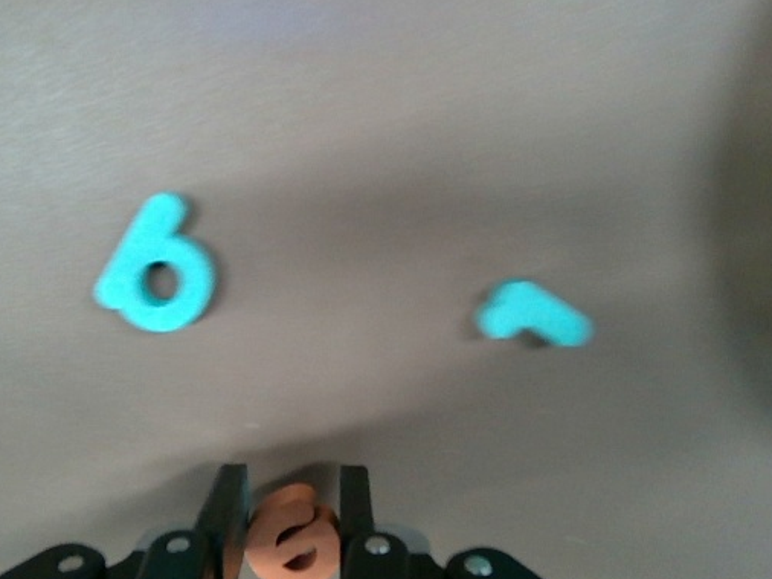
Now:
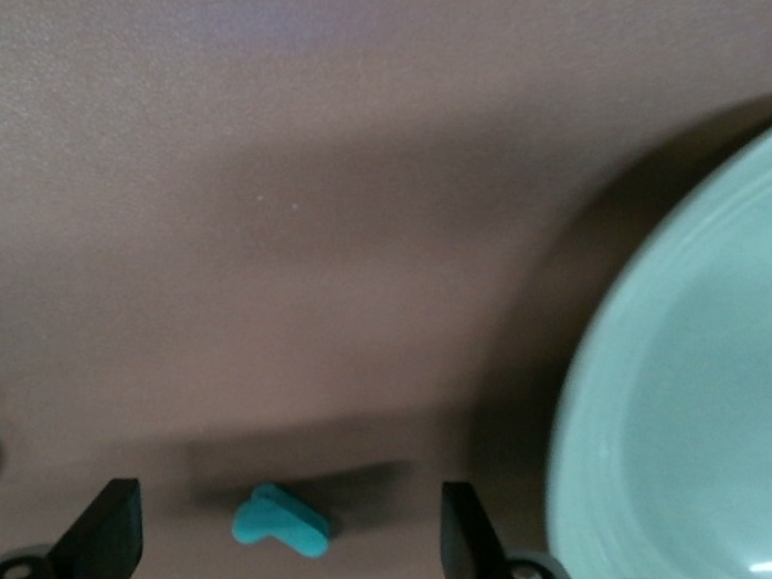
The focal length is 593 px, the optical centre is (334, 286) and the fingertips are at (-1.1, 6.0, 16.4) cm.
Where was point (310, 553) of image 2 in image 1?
[572, 342]
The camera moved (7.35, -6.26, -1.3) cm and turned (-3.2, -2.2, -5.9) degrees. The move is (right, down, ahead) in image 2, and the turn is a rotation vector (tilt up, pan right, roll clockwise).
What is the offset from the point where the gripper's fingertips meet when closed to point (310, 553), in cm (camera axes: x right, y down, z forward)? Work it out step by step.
Match in image 1: (572, 342)
Lens distortion: small
Corrected for the turn = (572, 342) rotated by (3.2, 2.2, 5.9) degrees = (592, 335)
Disparity in x = 592 - 310 = 282 px
Pixels from centre = 592 - 334 = 258 px
Depth = (focal length * move right - pixels from centre * move ahead) / disparity = (593 * 7.35 - 258 * (-1.3)) / 282 = (4358.55 - (-335.4)) / 282 = 4693.95 / 282 = 16.6 cm
Right of the camera = (x - centre x) * depth / focal length = (310 - 334) * 16.6 / 593 = -0.7 cm
Down from the camera = (y - centre y) * depth / focal length = (553 - 286) * 16.6 / 593 = 7.5 cm
From the fingertips = (right, down, depth) - fingertips = (-0.7, 7.5, 16.6) - (-1.1, 6.0, 16.4) = (0.4, 1.5, 0.2) cm
Between the fingers? maybe
